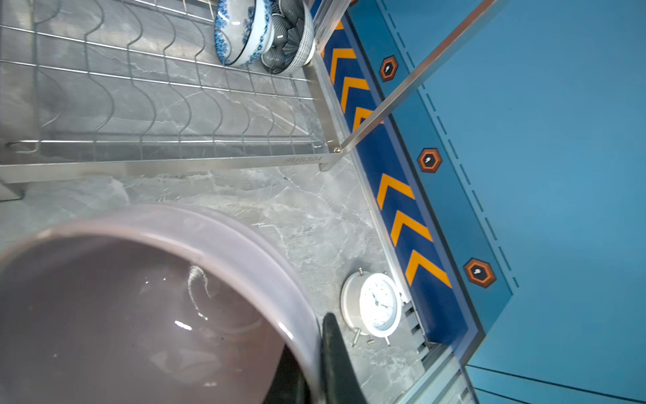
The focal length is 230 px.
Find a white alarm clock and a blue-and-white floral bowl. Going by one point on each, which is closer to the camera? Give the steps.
White alarm clock: pixel (375, 304), depth ≈ 33.7 cm
Blue-and-white floral bowl: pixel (241, 31), depth ≈ 37.6 cm
Comparison: 33.7 < 37.6
Closer: white alarm clock
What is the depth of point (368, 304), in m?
0.328
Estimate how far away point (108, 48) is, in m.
0.308
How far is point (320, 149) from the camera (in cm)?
43.9
